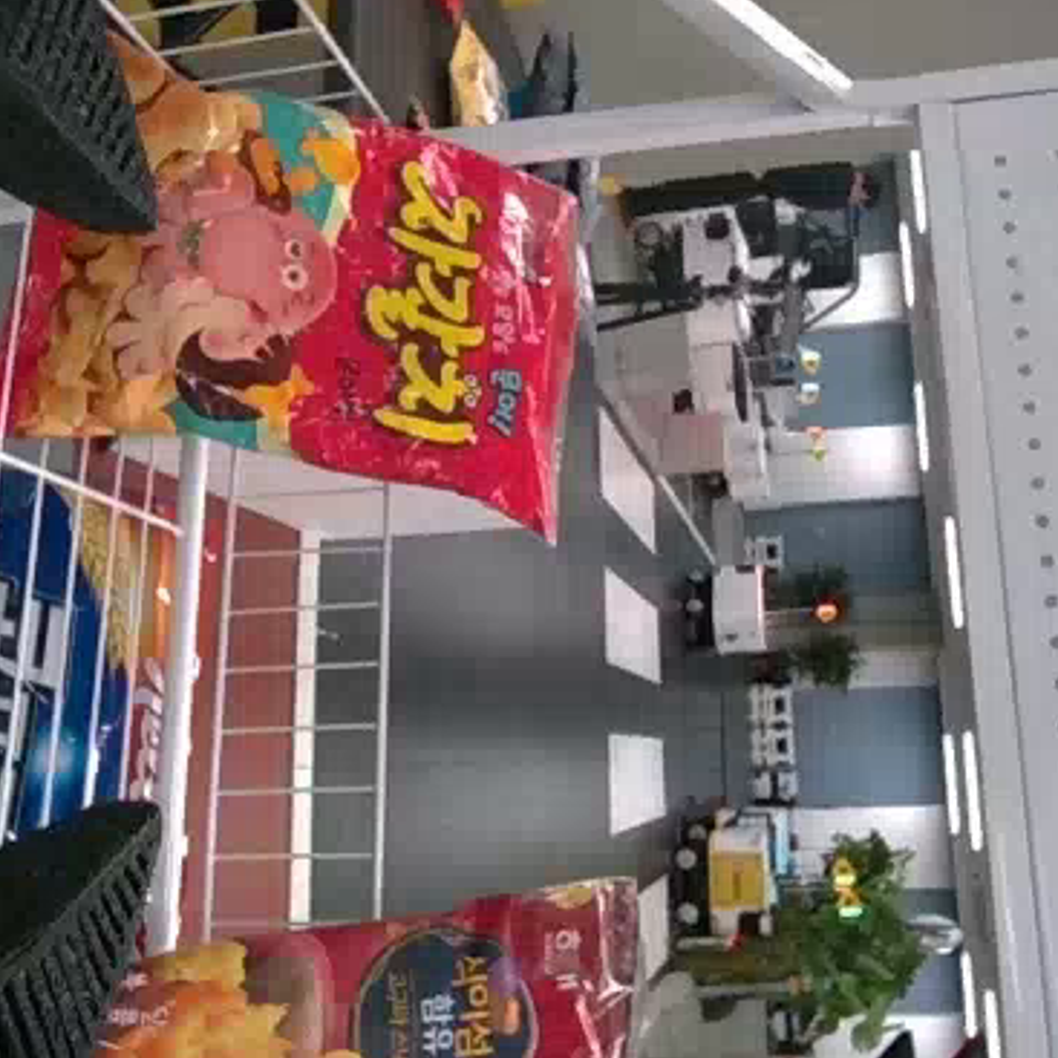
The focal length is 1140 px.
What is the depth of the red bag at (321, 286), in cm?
47.4
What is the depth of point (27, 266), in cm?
42.8
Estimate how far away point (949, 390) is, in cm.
46.9
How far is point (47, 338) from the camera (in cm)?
42.1
